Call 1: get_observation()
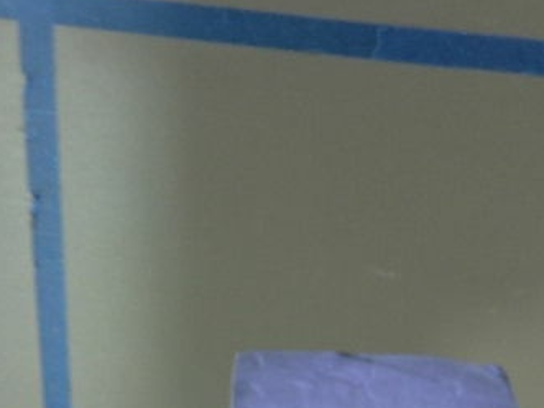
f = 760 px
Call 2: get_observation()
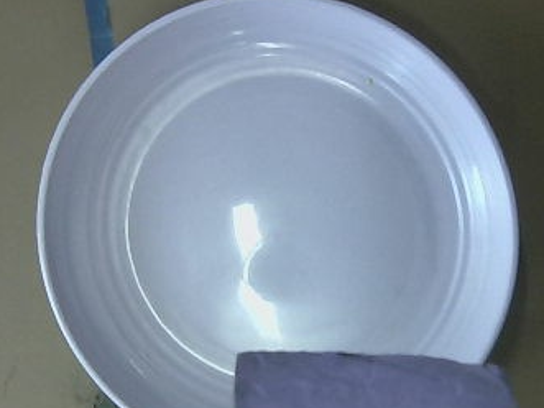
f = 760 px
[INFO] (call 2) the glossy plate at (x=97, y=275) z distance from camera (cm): 34.0
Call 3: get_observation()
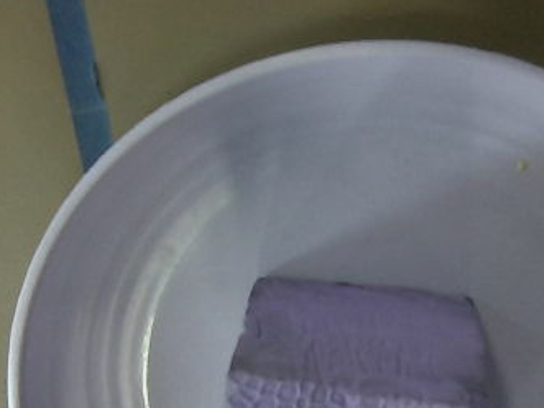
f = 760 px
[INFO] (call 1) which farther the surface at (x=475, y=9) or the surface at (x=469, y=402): surface at (x=475, y=9)
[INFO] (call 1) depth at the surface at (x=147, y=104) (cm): 23.3
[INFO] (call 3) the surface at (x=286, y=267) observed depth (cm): 21.8
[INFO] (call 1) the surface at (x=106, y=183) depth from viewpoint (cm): 24.3
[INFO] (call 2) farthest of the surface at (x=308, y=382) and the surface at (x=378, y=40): surface at (x=378, y=40)
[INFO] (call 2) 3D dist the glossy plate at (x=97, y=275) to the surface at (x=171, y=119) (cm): 7.6
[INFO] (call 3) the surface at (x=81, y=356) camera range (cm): 22.2
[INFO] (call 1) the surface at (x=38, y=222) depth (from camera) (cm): 25.0
